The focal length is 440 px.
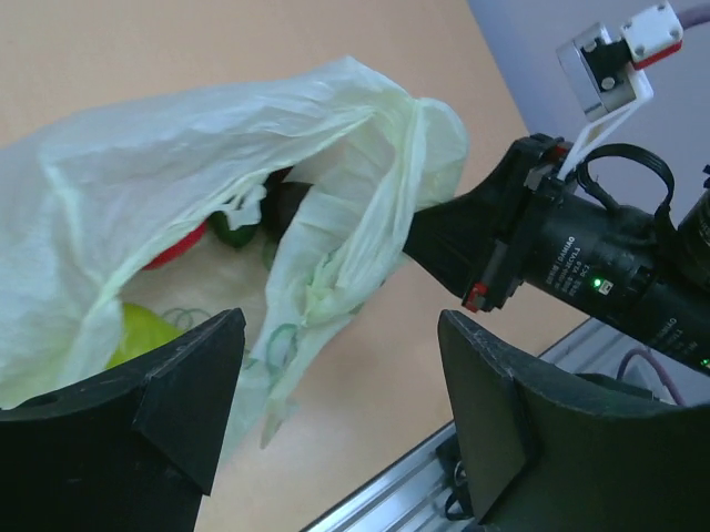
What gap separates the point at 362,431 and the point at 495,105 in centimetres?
46.4

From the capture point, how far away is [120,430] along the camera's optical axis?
74 millimetres

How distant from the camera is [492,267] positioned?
24.0cm

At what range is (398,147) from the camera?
252 mm

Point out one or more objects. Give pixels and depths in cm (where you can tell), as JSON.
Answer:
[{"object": "dark green avocado", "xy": [231, 235]}, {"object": "red fruit", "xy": [183, 251], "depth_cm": 33.8}, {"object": "bag", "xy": [166, 166], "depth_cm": 19.1}]

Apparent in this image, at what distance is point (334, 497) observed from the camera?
1.193 ft

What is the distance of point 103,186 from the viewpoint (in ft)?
0.589

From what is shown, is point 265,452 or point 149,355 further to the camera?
point 265,452

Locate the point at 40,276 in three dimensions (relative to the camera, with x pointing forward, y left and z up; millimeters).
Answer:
(171, 127, -2)

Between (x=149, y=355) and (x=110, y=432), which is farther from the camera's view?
(x=149, y=355)

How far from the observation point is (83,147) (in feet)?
0.561

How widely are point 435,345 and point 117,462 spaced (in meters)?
0.399

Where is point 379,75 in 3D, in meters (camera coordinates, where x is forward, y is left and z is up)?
(0.235, -0.012, 0.107)

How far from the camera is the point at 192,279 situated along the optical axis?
35.1 centimetres

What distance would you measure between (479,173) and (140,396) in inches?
20.67

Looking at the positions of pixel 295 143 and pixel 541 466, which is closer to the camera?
pixel 541 466

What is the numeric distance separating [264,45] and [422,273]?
0.284 metres

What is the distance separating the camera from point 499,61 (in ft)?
2.105
